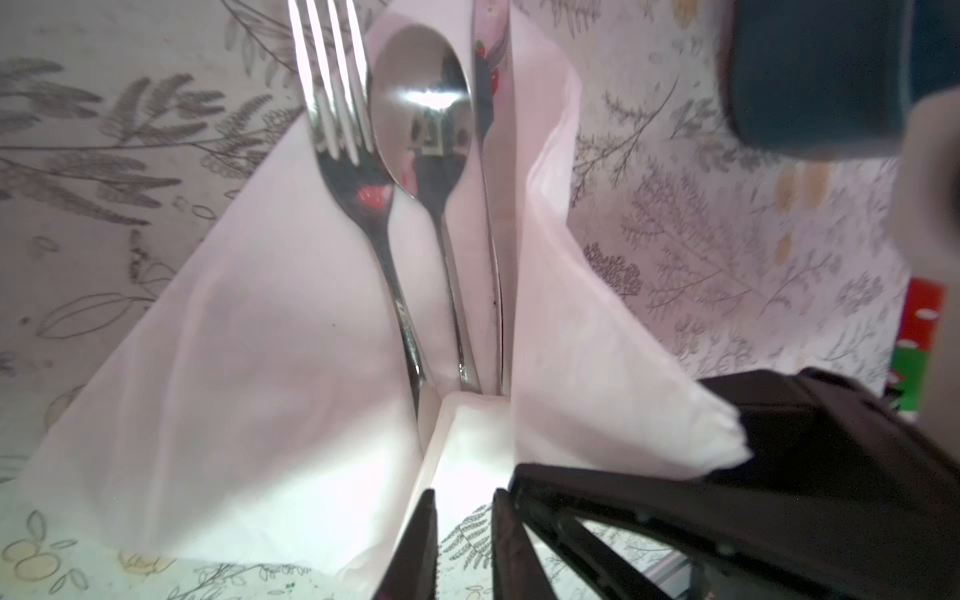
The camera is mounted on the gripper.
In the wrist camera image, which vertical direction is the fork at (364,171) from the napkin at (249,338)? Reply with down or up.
up

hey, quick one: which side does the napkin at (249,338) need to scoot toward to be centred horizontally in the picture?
right

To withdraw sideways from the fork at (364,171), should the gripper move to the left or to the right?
right

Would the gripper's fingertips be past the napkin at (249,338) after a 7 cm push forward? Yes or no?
yes

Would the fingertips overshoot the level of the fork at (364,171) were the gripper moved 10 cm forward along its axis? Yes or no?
yes

